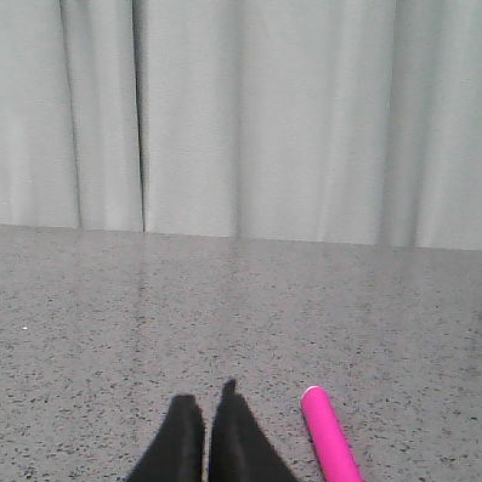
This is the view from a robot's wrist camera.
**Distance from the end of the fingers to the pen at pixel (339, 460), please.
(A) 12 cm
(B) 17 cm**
B

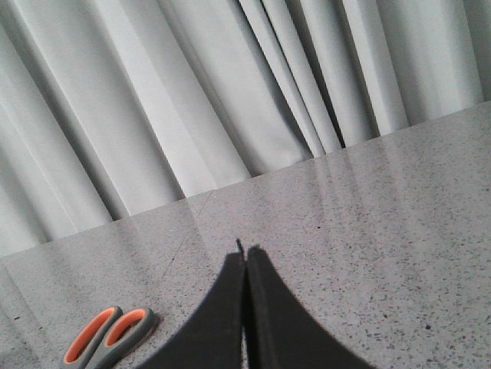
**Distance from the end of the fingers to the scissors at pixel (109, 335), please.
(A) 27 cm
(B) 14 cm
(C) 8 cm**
A

